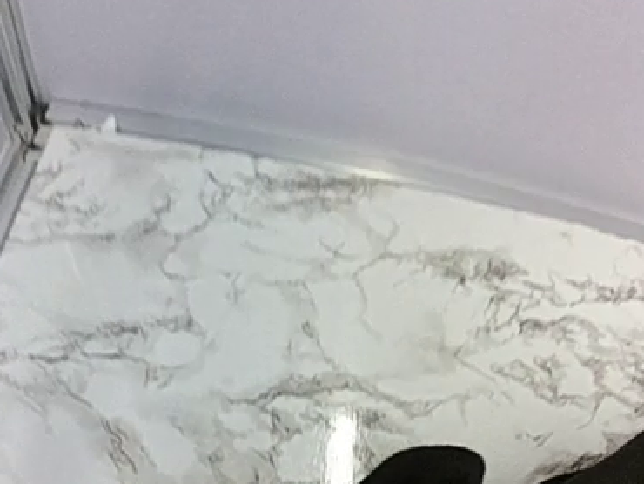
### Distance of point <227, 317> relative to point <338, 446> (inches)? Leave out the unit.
4.9

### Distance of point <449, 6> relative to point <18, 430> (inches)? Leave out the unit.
16.5

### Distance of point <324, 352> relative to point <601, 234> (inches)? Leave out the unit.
12.1

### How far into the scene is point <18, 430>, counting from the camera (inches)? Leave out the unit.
14.1

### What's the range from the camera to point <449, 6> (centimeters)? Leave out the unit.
38.3

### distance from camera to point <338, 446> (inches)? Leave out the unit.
15.5

